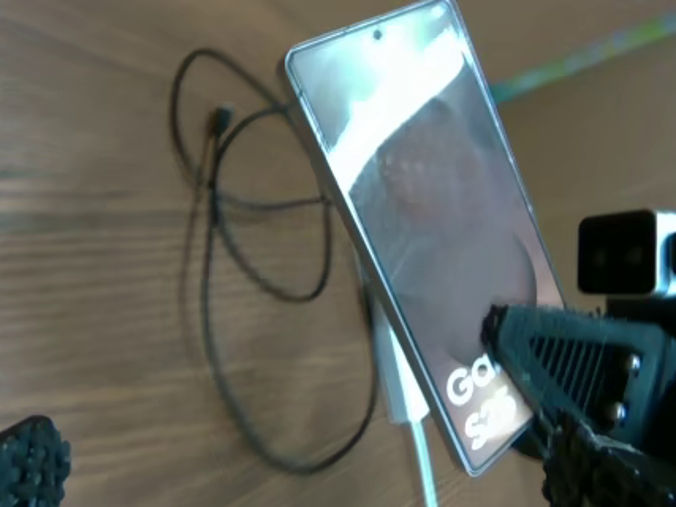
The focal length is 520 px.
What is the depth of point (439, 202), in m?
0.19
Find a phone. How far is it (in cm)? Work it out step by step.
Location: (413, 167)
Opposite edges: (362, 23), (514, 440)
Size in pixels = √((514 - 362)² + (440 - 23)²) = 444 px
True size ≈ 16.4 cm
Distance = focal length × true size / size in pixels = 520 × 16.4 / 444 = 19.2 cm
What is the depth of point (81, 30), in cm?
34.1
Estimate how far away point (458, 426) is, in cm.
18.8
